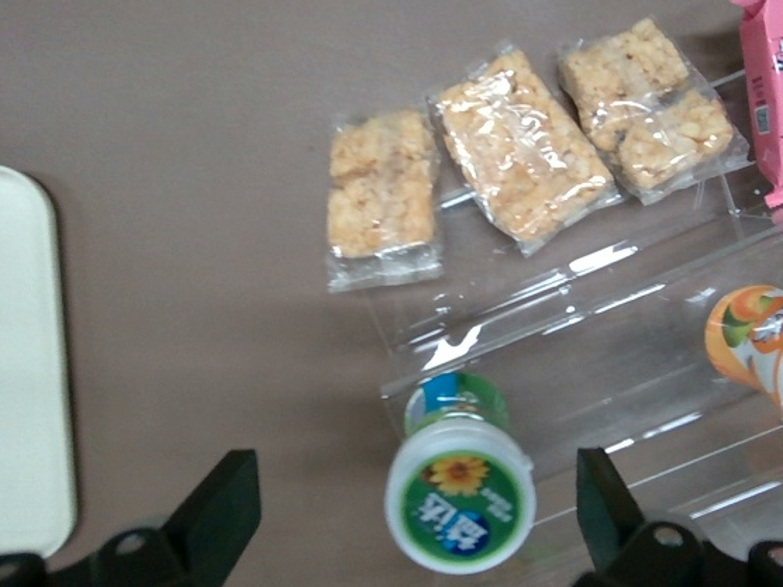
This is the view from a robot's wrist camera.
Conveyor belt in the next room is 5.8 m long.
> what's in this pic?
A robot gripper's view of a table with wrapped snack bars, a white-lidded green container, an orange container and a pink package around a clear plastic tray.
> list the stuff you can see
wrapped snack bars, green and white container, orange container, pink package, clear plastic tray, white flat object, gripper fingers
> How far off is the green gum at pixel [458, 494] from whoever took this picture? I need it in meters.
Roughly 0.196m
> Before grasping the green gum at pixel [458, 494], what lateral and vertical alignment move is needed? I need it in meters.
0.010m to the right; 0.034m down
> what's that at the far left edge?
It's a flat, pale white object with rounded corners.
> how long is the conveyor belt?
5.8 m
